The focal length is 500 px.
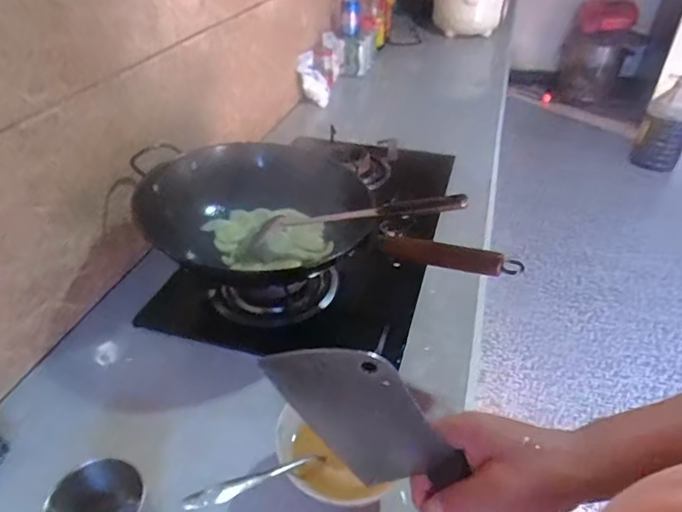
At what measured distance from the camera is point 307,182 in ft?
2.666

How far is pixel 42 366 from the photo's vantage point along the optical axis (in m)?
0.705

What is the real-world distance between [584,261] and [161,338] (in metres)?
1.967

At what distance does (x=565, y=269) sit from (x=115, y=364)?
6.241 ft

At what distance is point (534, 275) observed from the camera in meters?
2.055

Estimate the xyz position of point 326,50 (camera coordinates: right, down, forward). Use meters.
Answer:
(-0.047, -0.683, 1.677)

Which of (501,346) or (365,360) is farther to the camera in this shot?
(501,346)

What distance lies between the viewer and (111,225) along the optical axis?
809 mm

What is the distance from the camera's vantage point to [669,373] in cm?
166.2

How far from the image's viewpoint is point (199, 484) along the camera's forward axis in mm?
568

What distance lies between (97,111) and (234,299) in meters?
0.360

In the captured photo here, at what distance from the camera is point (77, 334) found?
29.75 inches

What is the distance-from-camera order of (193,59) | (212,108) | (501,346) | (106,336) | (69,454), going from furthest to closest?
(501,346)
(212,108)
(193,59)
(106,336)
(69,454)

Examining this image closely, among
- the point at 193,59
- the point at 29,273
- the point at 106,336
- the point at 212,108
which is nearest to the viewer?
the point at 29,273

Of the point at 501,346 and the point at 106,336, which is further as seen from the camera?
the point at 501,346

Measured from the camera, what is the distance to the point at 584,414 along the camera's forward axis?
61.69 inches

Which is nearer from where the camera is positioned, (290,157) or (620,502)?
(620,502)

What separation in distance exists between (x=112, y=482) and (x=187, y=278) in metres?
0.349

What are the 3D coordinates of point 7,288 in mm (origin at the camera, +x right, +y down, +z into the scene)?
(-431, 42, 634)

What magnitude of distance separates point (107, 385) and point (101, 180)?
0.323 metres

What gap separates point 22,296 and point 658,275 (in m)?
2.281

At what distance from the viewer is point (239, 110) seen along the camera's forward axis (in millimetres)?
1226

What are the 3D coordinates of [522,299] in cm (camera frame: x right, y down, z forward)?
(70.4, 16.9, 193.9)
